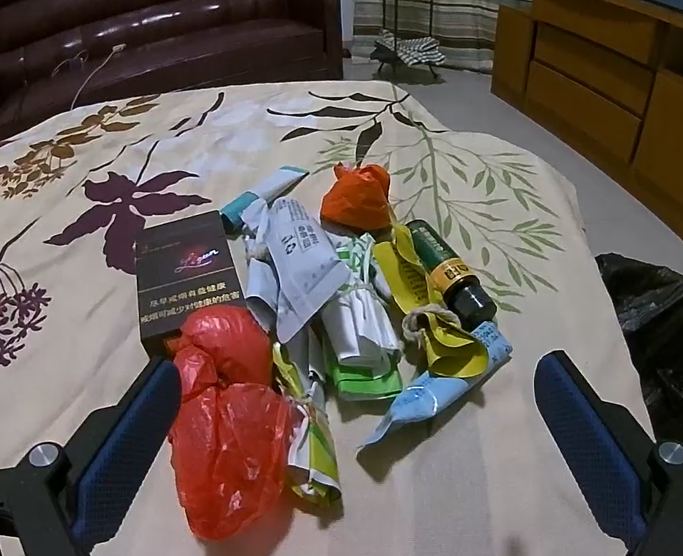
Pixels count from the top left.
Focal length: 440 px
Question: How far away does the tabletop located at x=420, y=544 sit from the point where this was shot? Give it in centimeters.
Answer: I'd estimate 13.8 centimeters.

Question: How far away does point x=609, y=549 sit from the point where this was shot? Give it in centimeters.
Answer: I'd estimate 12.3 centimeters.

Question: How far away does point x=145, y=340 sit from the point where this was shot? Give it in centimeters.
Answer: I'd estimate 19.0 centimeters.

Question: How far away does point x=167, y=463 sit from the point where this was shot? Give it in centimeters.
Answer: I'd estimate 16.3 centimeters.

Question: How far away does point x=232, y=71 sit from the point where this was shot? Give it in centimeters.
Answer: I'd estimate 177.8 centimeters.

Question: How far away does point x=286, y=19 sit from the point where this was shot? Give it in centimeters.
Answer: I'd estimate 203.5 centimeters.

